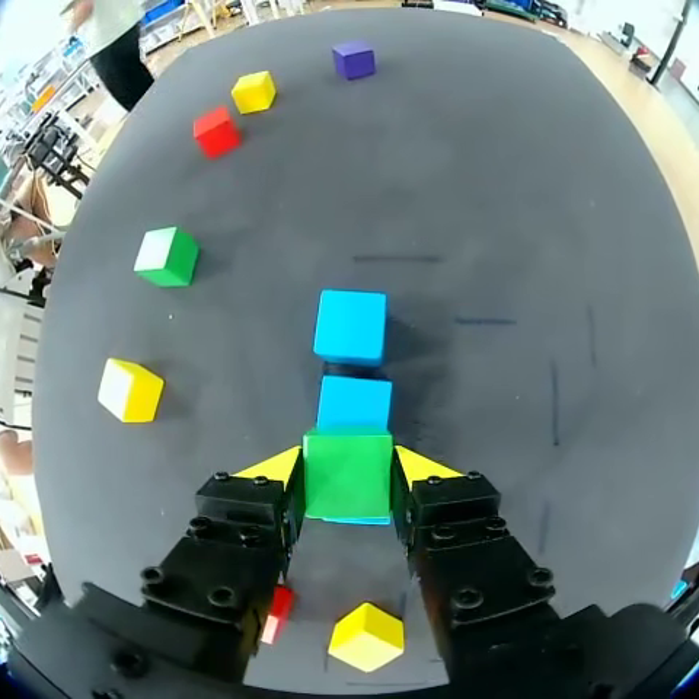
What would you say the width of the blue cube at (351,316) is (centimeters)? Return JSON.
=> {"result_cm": 3.0}
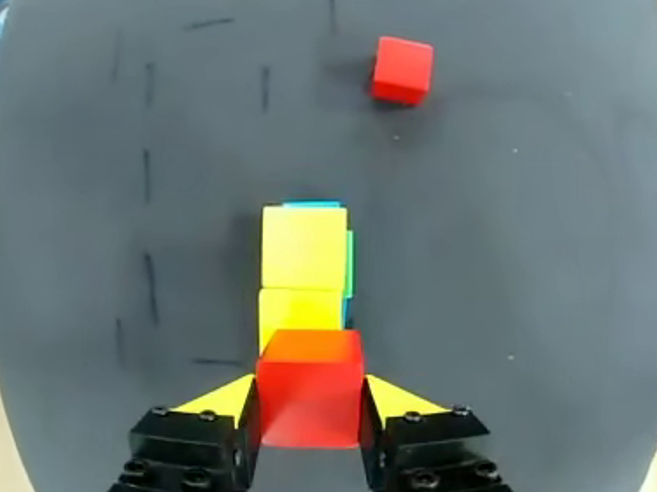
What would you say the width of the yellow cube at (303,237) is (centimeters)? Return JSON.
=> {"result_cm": 3.0}
